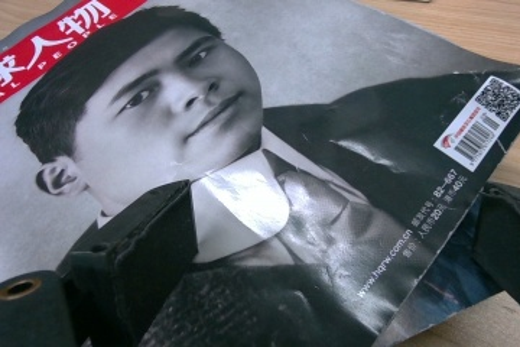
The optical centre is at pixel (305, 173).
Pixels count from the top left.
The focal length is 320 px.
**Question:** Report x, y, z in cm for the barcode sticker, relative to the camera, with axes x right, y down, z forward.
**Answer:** (5.3, -1.1, 10.3)

